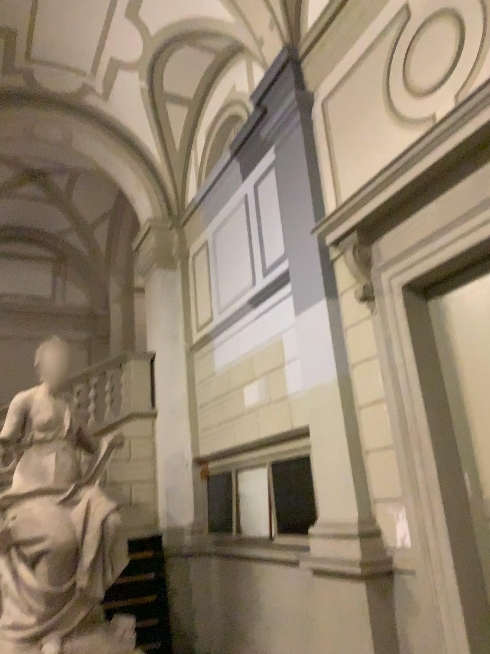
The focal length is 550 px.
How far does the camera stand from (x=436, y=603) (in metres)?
3.68

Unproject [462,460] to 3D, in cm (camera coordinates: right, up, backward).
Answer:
(154, -98, -384)

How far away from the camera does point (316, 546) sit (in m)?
4.50

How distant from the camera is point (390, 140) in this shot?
432cm

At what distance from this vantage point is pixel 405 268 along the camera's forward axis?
13.6ft

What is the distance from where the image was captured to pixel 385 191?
4102 millimetres

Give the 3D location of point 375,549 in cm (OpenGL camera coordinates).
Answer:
(100, -175, -417)

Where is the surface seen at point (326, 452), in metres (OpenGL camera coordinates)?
(0.71, -1.13, -4.68)

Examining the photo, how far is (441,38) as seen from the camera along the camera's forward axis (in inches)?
156

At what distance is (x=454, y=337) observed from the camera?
4.03 meters

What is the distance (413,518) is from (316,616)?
1.40 m

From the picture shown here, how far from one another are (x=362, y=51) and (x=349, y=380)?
294 centimetres

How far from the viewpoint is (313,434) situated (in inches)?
189

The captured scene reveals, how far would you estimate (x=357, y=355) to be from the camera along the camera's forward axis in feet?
15.0

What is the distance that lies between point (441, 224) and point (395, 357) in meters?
1.04

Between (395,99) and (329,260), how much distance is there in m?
1.42
